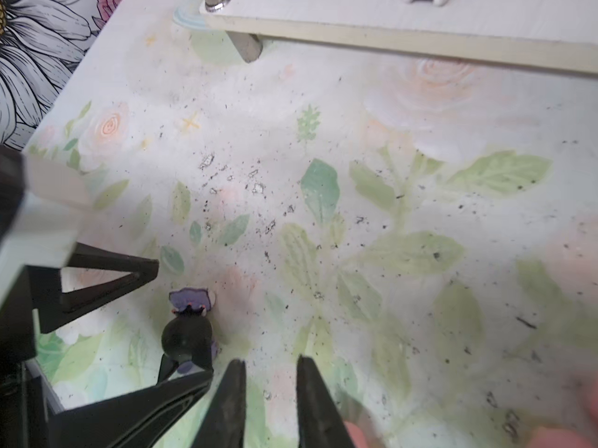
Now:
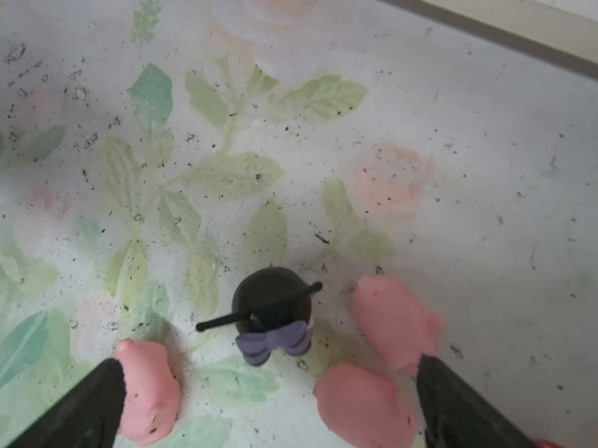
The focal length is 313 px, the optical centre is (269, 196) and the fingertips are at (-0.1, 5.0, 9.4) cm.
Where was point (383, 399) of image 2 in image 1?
out of view
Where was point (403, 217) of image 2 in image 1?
out of view
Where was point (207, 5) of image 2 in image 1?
[361, 104]
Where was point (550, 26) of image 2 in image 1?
out of view
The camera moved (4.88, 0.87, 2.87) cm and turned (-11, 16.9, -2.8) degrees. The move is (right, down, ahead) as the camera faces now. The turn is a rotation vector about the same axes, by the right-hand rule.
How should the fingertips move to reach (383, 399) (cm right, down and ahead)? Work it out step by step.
Match in image 1: out of view, so can't triangulate
Depth ≈ 13.9 cm
Right of the camera ≈ 5.1 cm
Down from the camera ≈ 8.4 cm
From the fingertips = (right, down, depth) - fingertips = (5.1, 8.4, 13.9) - (-0.1, 5.0, 9.4) = (5.2, 3.4, 4.5) cm
If I closed now, would that point be between the fingertips? no
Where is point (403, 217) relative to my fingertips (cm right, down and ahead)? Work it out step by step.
Match in image 1: out of view, so can't triangulate
Depth ≈ 17.6 cm
Right of the camera = (x - centre x) × depth / focal length = (403 - 269) × 17.6 / 313 = 7.5 cm
Down from the camera = (y - centre y) × depth / focal length = (217 - 196) × 17.6 / 313 = 1.2 cm
From the fingertips = (right, down, depth) - fingertips = (7.5, 1.2, 17.6) - (-0.1, 5.0, 9.4) = (7.6, -3.8, 8.2) cm
If I closed now, would that point be between the fingertips? no
